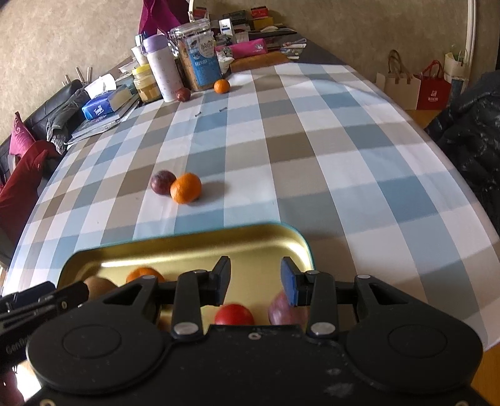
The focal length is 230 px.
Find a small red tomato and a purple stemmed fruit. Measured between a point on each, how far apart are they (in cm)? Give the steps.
Small red tomato: at (230, 314), depth: about 16.7 cm
Purple stemmed fruit: at (162, 179), depth: about 28.8 cm
Gap across the image: about 15.7 cm
Depth gap = 28.8 - 16.7 = 12.1 cm
Total distance = sqrt(gap across the image^2 + depth gap^2) = sqrt(15.7^2 + 12.1^2) = 19.8 cm
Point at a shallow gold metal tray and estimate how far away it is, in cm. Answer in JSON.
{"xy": [256, 250], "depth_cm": 22.8}
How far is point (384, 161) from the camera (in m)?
0.278
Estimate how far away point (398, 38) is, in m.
1.214
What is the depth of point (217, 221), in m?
0.266
